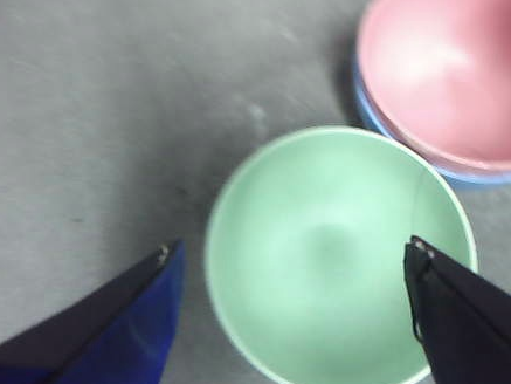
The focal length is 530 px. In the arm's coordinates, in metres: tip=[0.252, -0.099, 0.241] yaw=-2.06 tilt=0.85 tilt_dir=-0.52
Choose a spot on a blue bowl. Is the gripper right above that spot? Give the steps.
Blue bowl: at (463, 182)
Where the gripper would land: (287, 351)
Offset right in the image ~ 0.111 m
Offset up in the image ~ 0.098 m
Image right, in the arm's axes = (cos(yaw), sin(yaw)) = (cos(-2.06), sin(-2.06)) = (-0.470, -0.883)
Image up, in the arm's axes = (-sin(yaw), cos(yaw)) = (0.883, -0.470)
Move = offset right * image right + offset up * image up = 0.111 * (-0.470, -0.883) + 0.098 * (0.883, -0.470) = (0.034, -0.144) m
New position = tip + move = (0.252, -0.099) + (0.034, -0.144) = (0.286, -0.243) m
Length of the move = sqrt(0.034**2 + (-0.144)**2) = 0.148 m
Lined up (within 0.02 m)? 0.148 >= 0.02, so no
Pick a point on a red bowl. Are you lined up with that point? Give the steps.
Red bowl: at (481, 70)
Where the gripper would land: (287, 351)
Offset right in the image ~ 0.154 m
Offset up in the image ~ 0.211 m
Image right, in the arm's axes = (cos(yaw), sin(yaw)) = (cos(-2.06), sin(-2.06)) = (-0.470, -0.883)
Image up, in the arm's axes = (-sin(yaw), cos(yaw)) = (0.883, -0.470)
Move = offset right * image right + offset up * image up = 0.154 * (-0.470, -0.883) + 0.211 * (0.883, -0.470) = (0.114, -0.235) m
New position = tip + move = (0.252, -0.099) + (0.114, -0.235) = (0.366, -0.334) m
Length of the move = sqrt(0.114**2 + (-0.235)**2) = 0.261 m
Lined up (within 0.02 m)? 0.261 >= 0.02, so no
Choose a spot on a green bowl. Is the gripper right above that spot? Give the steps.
Green bowl: at (315, 218)
Where the gripper would land: (287, 351)
Offset right in the image ~ 0.020 m
Offset up in the image ~ 0.091 m
Image right, in the arm's axes = (cos(yaw), sin(yaw)) = (cos(-2.06), sin(-2.06)) = (-0.470, -0.883)
Image up, in the arm's axes = (-sin(yaw), cos(yaw)) = (0.883, -0.470)
Move = offset right * image right + offset up * image up = 0.020 * (-0.470, -0.883) + 0.091 * (0.883, -0.470) = (0.071, -0.060) m
New position = tip + move = (0.252, -0.099) + (0.071, -0.060) = (0.323, -0.159) m
Length of the move = sqrt(0.071**2 + (-0.060)**2) = 0.093 m
Lined up (within 0.02 m)? 0.093 >= 0.02, so no
